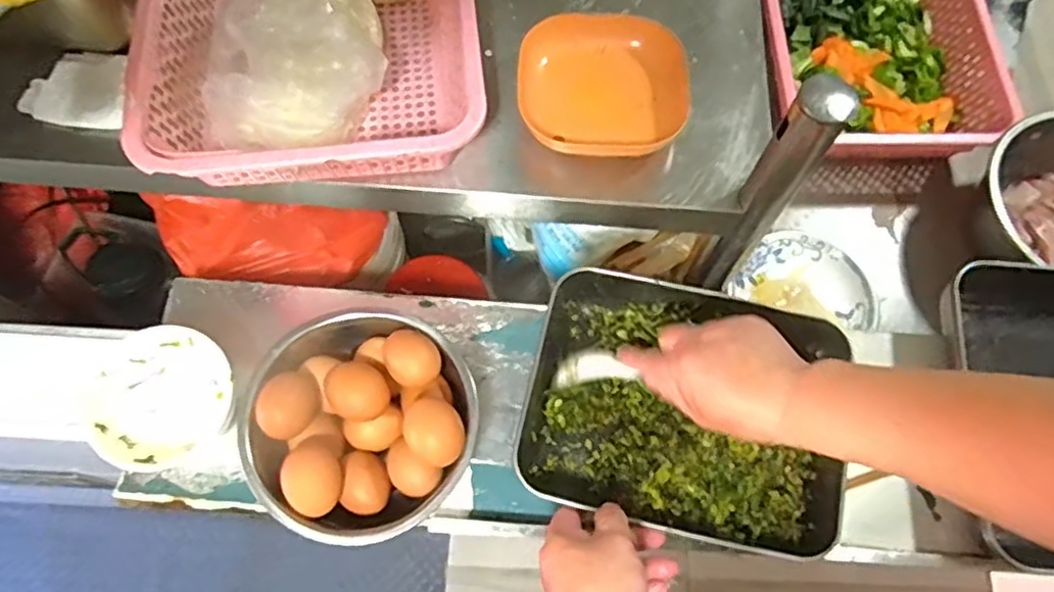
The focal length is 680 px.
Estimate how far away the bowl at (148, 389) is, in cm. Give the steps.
Edges: (81, 399), (233, 398)
Real size ≈ 12.6 cm
Apparent size = √((233 − 81)² + (399 − 398)²) = 152 px
Depth = focal length × real size ÷ apparent size = 680 × 12.6 ÷ 152 = 56.4 cm
